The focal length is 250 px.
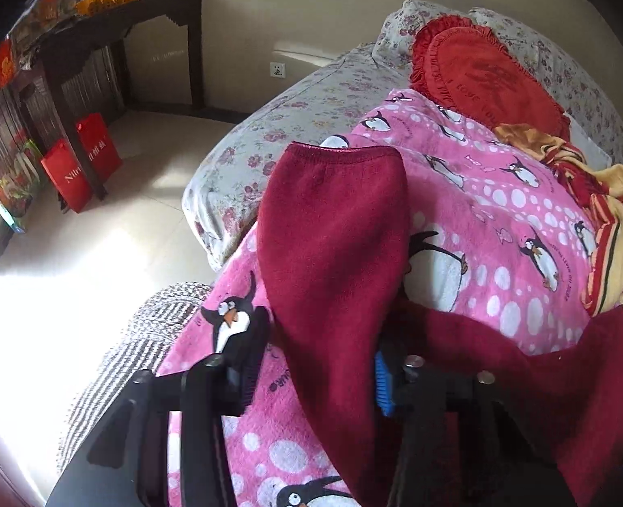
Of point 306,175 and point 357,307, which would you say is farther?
point 306,175

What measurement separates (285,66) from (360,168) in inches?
44.93

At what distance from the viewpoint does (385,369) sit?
0.076 m

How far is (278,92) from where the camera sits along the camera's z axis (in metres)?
1.036

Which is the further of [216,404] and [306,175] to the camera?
[306,175]

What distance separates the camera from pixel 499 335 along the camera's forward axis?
10.6 centimetres

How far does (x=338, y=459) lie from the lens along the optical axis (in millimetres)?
74

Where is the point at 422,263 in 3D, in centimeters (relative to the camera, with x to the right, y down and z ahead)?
(6.0, 0.5, 12.5)

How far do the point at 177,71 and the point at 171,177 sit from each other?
0.759 meters

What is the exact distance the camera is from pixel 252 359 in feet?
0.273

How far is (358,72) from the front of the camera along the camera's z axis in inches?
17.16

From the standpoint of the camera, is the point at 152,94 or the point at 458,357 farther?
the point at 152,94

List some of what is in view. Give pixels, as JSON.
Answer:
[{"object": "dark wooden side table", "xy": [112, 38]}]

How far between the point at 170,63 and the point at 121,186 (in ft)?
2.642

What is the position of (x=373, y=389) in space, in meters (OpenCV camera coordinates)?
(0.023, 0.050, 0.080)

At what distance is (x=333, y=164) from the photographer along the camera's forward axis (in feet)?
0.411

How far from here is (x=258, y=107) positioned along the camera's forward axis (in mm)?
1147

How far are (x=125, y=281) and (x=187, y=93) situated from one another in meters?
1.140
